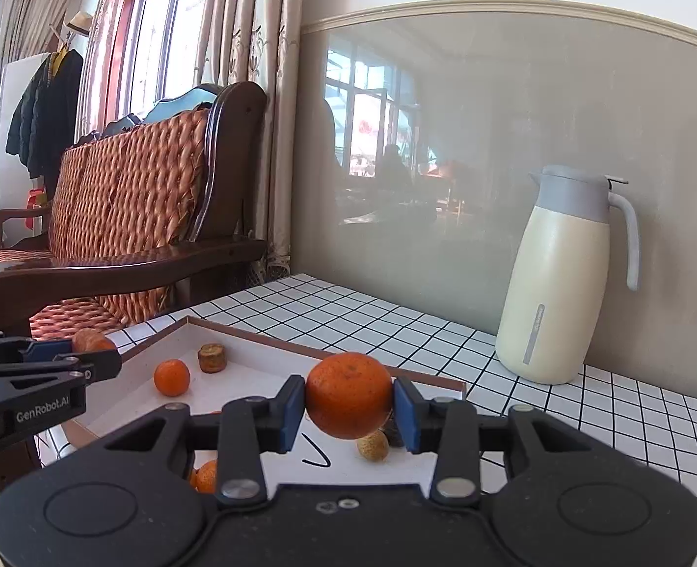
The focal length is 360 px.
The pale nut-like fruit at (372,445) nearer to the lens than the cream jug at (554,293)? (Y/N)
Y.

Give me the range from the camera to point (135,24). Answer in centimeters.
142.5 cm.

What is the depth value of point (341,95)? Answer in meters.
0.685 m.

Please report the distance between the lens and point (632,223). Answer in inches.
13.3 in.

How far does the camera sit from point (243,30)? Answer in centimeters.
69.1 cm.

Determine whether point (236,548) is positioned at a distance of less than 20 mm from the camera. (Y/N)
N.

